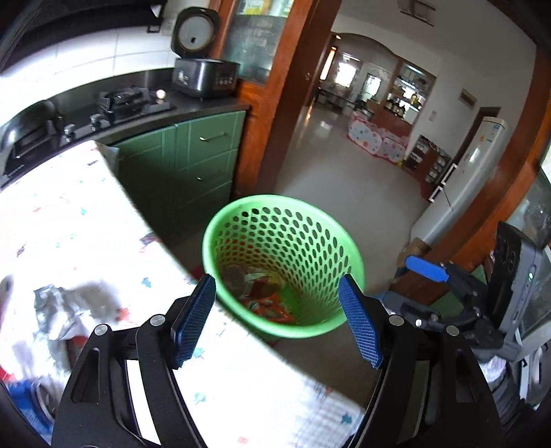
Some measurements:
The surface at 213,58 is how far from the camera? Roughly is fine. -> 89 cm
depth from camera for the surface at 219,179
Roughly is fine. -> 108 cm
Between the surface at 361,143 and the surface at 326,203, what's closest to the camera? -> the surface at 326,203
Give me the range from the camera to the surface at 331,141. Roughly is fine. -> 314 cm
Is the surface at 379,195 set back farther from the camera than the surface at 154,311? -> yep
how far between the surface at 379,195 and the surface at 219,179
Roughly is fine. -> 195 cm
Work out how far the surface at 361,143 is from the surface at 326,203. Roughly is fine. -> 225 cm
